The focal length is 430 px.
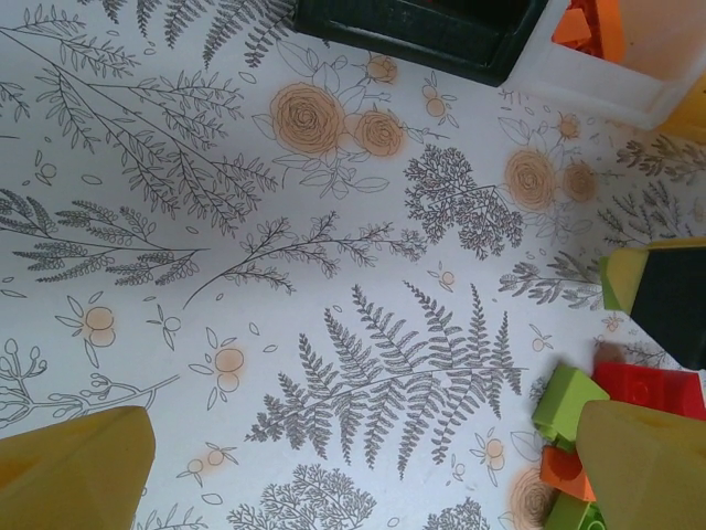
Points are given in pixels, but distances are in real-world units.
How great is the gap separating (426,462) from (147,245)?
177mm

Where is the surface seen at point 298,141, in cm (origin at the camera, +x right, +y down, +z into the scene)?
(-3.1, -6.5, 22.5)

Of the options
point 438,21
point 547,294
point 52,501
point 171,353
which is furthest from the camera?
point 547,294

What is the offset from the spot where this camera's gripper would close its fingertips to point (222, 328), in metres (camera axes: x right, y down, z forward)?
(-0.065, -0.005, 0.107)

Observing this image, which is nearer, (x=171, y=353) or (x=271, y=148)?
(x=171, y=353)

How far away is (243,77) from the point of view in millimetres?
219

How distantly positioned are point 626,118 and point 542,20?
99 millimetres

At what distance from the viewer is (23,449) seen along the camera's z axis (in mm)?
72

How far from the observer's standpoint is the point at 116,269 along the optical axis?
0.188 m

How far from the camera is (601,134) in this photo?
30.3 centimetres

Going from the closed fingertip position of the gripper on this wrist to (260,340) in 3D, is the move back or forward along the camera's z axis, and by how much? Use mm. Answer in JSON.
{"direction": "forward", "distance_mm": 112}

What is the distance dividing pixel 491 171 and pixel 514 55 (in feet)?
0.215

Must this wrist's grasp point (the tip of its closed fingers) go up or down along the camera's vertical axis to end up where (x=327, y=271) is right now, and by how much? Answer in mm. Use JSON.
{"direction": "up", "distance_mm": 32}

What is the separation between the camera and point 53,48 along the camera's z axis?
0.190m

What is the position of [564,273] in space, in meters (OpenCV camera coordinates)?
(0.134, 0.005, 0.275)

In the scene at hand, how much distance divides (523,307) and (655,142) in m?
0.182

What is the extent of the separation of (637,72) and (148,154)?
0.278 metres

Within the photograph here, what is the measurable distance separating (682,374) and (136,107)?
341 millimetres

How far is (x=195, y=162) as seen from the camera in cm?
20.6

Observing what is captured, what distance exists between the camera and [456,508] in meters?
0.230

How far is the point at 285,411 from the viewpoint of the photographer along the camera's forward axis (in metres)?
0.206

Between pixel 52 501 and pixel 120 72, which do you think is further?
pixel 120 72

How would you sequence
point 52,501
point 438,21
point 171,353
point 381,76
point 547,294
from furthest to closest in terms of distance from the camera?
point 547,294, point 381,76, point 438,21, point 171,353, point 52,501

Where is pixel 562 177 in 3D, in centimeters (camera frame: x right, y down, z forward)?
(13.7, -5.9, 28.5)

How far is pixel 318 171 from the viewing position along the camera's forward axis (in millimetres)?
226

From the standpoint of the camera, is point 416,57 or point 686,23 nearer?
point 416,57

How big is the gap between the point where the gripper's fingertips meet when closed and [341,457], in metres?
0.133
